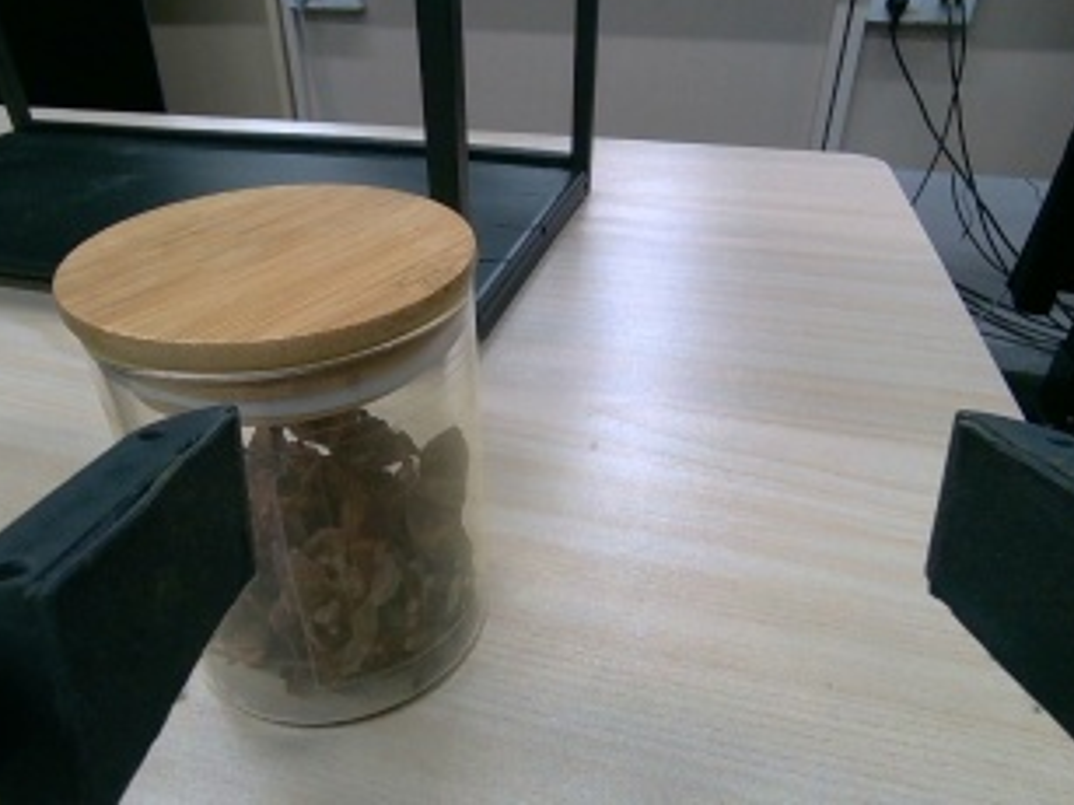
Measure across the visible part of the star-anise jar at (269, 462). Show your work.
True span: about 10.1 cm
Edges: (261, 191), (277, 719)
Apparent span = sqrt((277 - 261)^2 + (719 - 191)^2) = 528 px
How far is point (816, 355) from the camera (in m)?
0.269
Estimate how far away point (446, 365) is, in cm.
12.2
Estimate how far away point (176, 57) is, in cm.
180.8
